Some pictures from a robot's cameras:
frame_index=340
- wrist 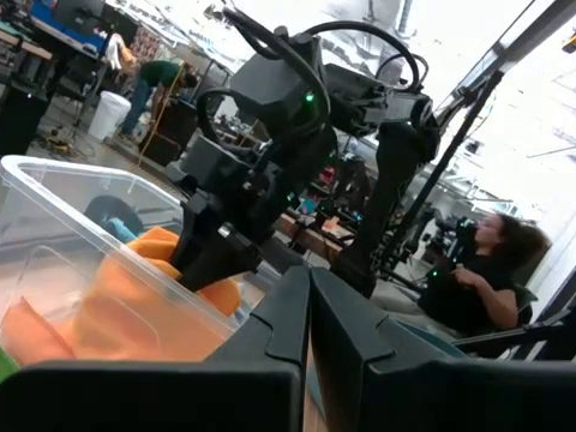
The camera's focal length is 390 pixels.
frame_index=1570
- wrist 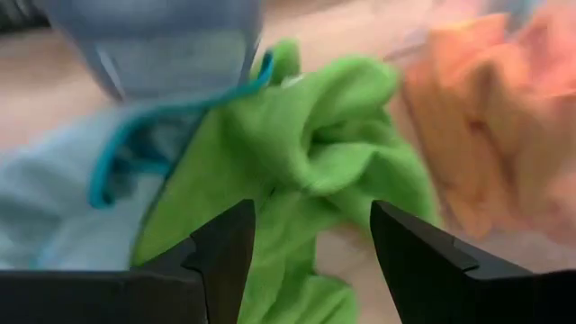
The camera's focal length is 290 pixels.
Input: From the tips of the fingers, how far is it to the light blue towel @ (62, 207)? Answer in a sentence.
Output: The fingertips are 12.4 centimetres from the light blue towel @ (62, 207).
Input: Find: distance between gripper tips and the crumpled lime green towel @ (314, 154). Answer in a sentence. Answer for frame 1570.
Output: That's about 7.1 centimetres.
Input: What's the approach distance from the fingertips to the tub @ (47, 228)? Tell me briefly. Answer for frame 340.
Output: Approx. 18.9 centimetres.
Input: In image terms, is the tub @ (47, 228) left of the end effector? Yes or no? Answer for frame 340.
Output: yes
